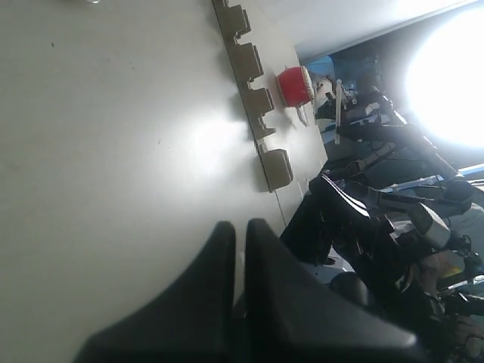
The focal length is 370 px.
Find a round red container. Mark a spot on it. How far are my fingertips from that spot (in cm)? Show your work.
Where the fingertips would meet: at (245, 263), depth ≈ 12.0 cm
Round red container: at (295, 84), depth ≈ 128.8 cm
Forward = object depth − fingertip depth = 128.8 − 12.0 = 116.8 cm
Right of the fingertips ≈ 18.8 cm
Down from the fingertips ≈ -31.0 cm
Total distance = √(forward² + right² + down²) = √(116.8² + 18.8² + (-31.0)²) = 122.3 cm
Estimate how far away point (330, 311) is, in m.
0.07
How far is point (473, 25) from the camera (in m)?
2.41
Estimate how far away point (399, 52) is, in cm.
268.3
